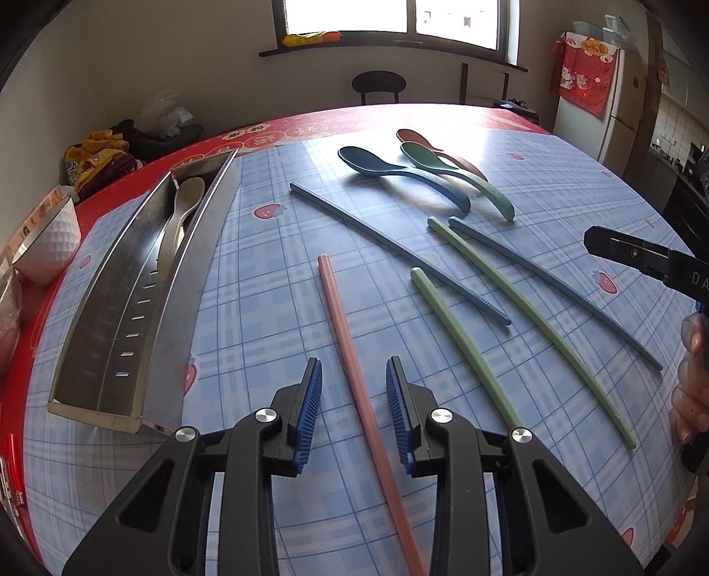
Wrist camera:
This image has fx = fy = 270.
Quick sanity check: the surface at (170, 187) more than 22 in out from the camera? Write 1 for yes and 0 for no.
0

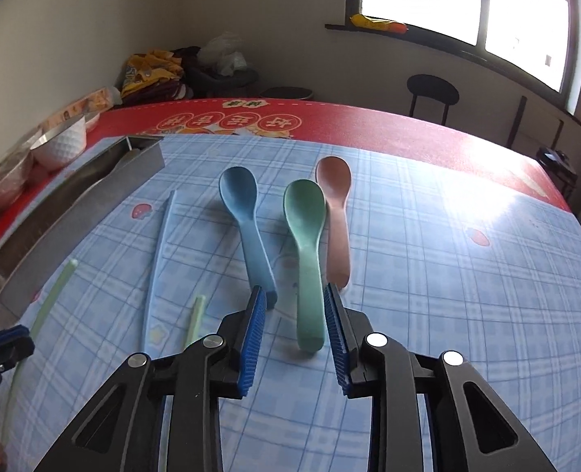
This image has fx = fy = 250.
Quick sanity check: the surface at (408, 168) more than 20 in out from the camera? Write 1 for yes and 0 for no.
0

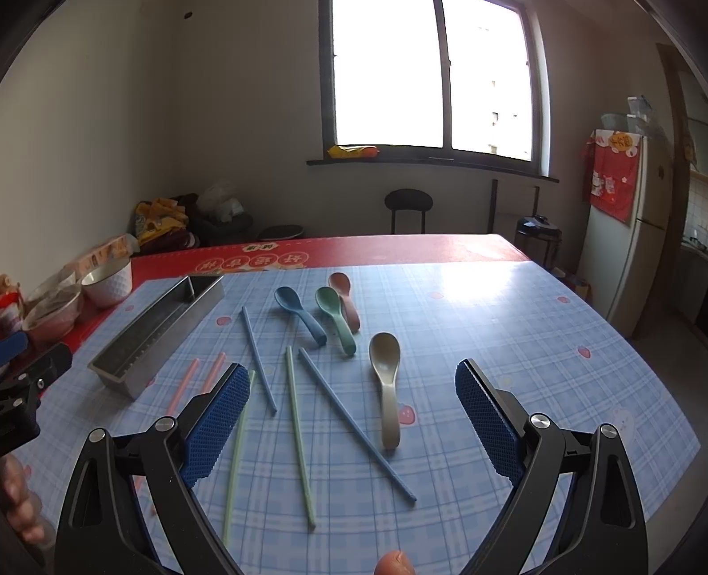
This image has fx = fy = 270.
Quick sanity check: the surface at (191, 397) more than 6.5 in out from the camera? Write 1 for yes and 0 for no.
1

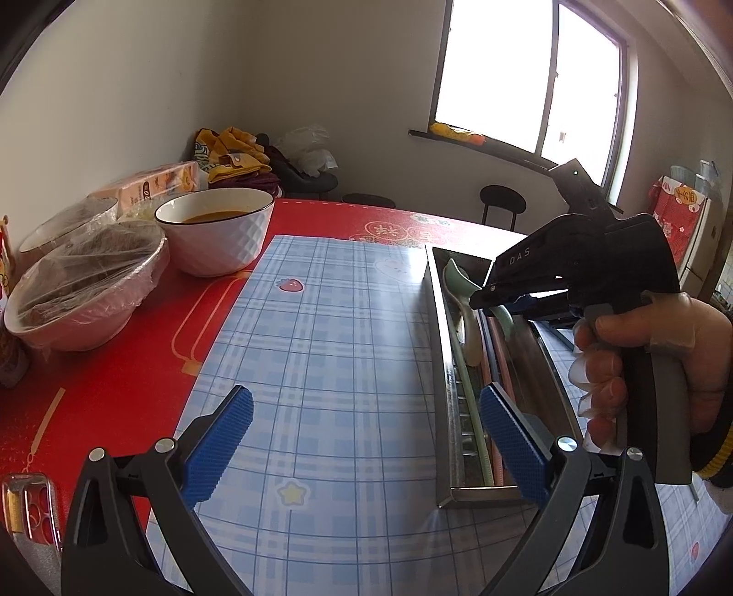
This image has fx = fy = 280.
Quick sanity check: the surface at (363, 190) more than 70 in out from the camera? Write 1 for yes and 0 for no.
0

